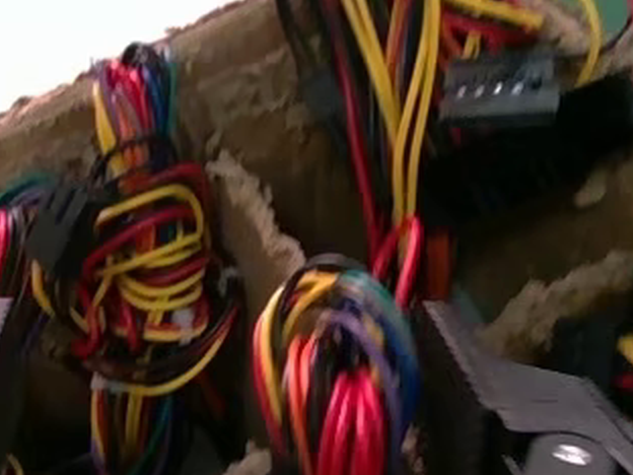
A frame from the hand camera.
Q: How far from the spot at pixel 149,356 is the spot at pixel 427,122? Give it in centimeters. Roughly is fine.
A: Around 9 centimeters, point to point.
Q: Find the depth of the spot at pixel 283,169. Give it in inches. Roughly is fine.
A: Close to 10 inches.
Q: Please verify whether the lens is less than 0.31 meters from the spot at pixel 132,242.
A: Yes
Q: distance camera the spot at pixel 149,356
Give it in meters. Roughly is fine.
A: I'd estimate 0.22 meters.
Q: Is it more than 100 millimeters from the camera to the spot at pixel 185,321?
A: Yes
